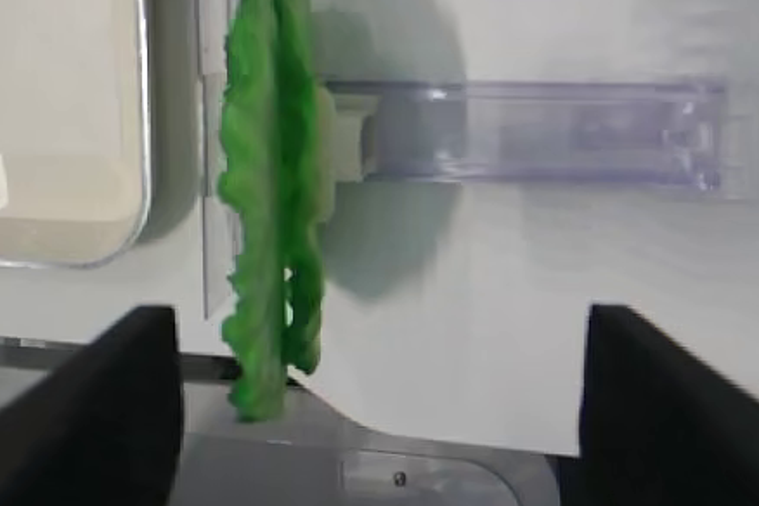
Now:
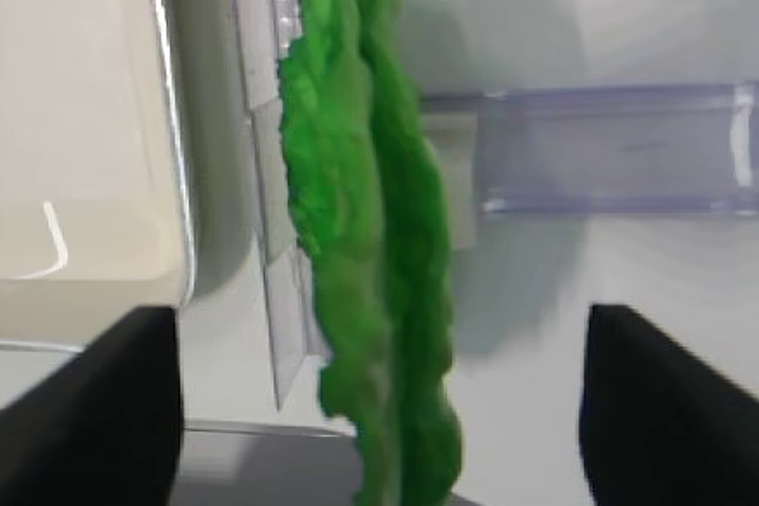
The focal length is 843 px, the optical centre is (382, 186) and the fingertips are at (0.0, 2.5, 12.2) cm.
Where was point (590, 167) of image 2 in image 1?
[463, 144]
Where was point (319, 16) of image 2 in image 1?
out of view
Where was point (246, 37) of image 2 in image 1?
[204, 23]
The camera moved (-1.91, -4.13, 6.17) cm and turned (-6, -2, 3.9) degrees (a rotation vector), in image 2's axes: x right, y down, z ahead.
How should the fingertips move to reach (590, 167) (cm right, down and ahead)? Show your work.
In image 1: (463, 144)
Lens distortion: small
Corrected for the turn = (463, 144) rotated by (6, 2, -3.9) degrees = (488, 48)
Shift in y = 48 - 167 = -119 px
Pixels from centre = 48 - 186 = -138 px
Depth = (focal length * move down - pixels from centre * move ahead) / shift = (843 * (-4.13) - (-138) * 6.17) / (-119) = (-3481.59 - (-851.46)) / (-119) = -2630.13 / (-119) = 22.1 cm
Right of the camera = (x - centre x) * depth / focal length = (590 - 382) * 22.1 / 843 = 5.5 cm
Down from the camera = (y - centre y) * depth / focal length = (167 - 186) * 22.1 / 843 = -0.5 cm
Offset = (right, down, depth) - fingertips = (5.5, -0.5, 22.1) - (0.0, 2.5, 12.2) = (5.5, -3.0, 9.9) cm
Would the fingertips close on that exact spot? no
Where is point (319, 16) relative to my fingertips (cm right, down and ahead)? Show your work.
In image 1: out of view, so can't triangulate
Estimated depth: about 13.2 cm
Right of the camera = (x - centre x) * depth / focal length = (319 - 382) * 13.2 / 843 = -1.0 cm
Down from the camera = (y - centre y) * depth / focal length = (16 - 186) * 13.2 / 843 = -2.7 cm
Offset = (right, down, depth) - fingertips = (-1.0, -2.7, 13.2) - (0.0, 2.5, 12.2) = (-1.0, -5.2, 1.0) cm
Would the fingertips close on that exact spot? no
